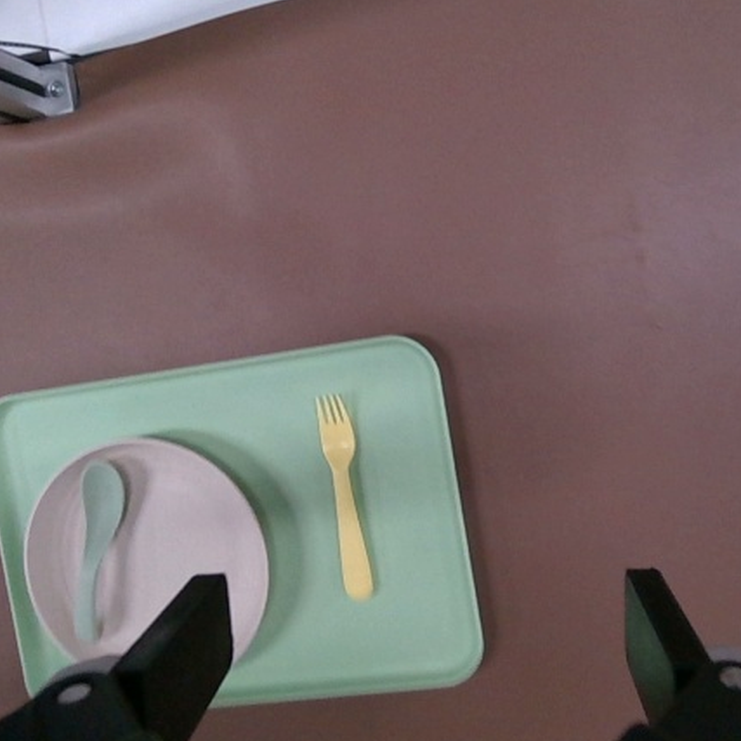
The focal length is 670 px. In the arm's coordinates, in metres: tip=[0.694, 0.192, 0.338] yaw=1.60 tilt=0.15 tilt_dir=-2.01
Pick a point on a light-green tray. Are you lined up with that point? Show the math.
Light-green tray: at (243, 412)
Spot straight below the gripper: (514, 394)
Offset right in the image ≈ -0.210 m
Offset up in the image ≈ -0.014 m
Image right, in the arm's axes = (cos(yaw), sin(yaw)) = (cos(1.60), sin(1.60)) = (-0.029, 1.000)
Image up, in the arm's axes = (-sin(yaw), cos(yaw)) = (-1.000, -0.029)
Move = offset right × image right + offset up × image up = -0.210 × (-0.029, 1.000) + (-0.014) × (-1.000, -0.029) = (0.020, -0.210) m
Goal = tip + move = (0.694, 0.192) + (0.020, -0.210) = (0.714, -0.018) m
Length of the move = √(0.020² + (-0.210)²) = 0.211 m
Lined up (within 0.02 m)? 0.211 ≥ 0.02, so no
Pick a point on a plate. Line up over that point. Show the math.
Plate: at (188, 523)
Spot straight below the gripper: (514, 394)
Offset right in the image ≈ -0.260 m
Offset up in the image ≈ -0.103 m
Image right, in the arm's axes = (cos(yaw), sin(yaw)) = (cos(1.60), sin(1.60)) = (-0.029, 1.000)
Image up, in the arm's axes = (-sin(yaw), cos(yaw)) = (-1.000, -0.029)
Move = offset right × image right + offset up × image up = -0.260 × (-0.029, 1.000) + (-0.103) × (-1.000, -0.029) = (0.111, -0.257) m
Goal = tip + move = (0.694, 0.192) + (0.111, -0.257) = (0.805, -0.065) m
Length of the move = √(0.111² + (-0.257)²) = 0.280 m
Lined up already (within 0.02 m)? 0.280 ≥ 0.02, so no
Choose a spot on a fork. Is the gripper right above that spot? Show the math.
Fork: at (335, 427)
Spot straight below the gripper: (514, 394)
Offset right in the image ≈ -0.137 m
Offset up in the image ≈ -0.025 m
Image right, in the arm's axes = (cos(yaw), sin(yaw)) = (cos(1.60), sin(1.60)) = (-0.029, 1.000)
Image up, in the arm's axes = (-sin(yaw), cos(yaw)) = (-1.000, -0.029)
Move = offset right × image right + offset up × image up = -0.137 × (-0.029, 1.000) + (-0.025) × (-1.000, -0.029) = (0.029, -0.136) m
Goal = tip + move = (0.694, 0.192) + (0.029, -0.136) = (0.723, 0.056) m
Length of the move = √(0.029² + (-0.136)²) = 0.139 m
Lined up (within 0.02 m)? 0.139 ≥ 0.02, so no
